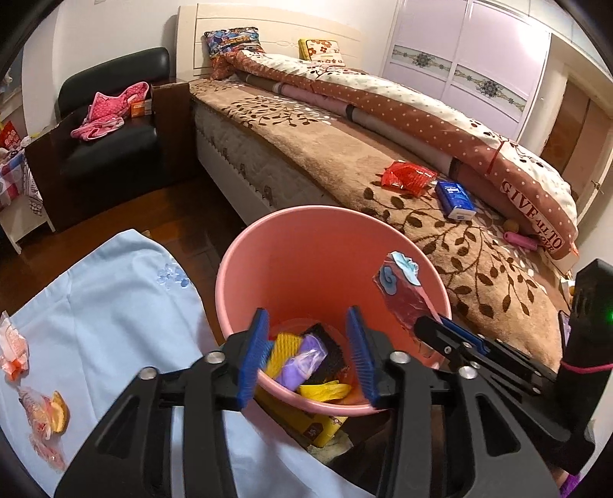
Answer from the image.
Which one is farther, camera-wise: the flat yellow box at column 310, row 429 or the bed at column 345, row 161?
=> The bed
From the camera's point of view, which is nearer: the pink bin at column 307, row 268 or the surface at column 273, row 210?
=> The pink bin at column 307, row 268
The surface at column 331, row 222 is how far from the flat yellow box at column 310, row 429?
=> 31.4 cm
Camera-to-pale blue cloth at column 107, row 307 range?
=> 16.9 cm
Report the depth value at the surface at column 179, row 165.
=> 102.3 cm
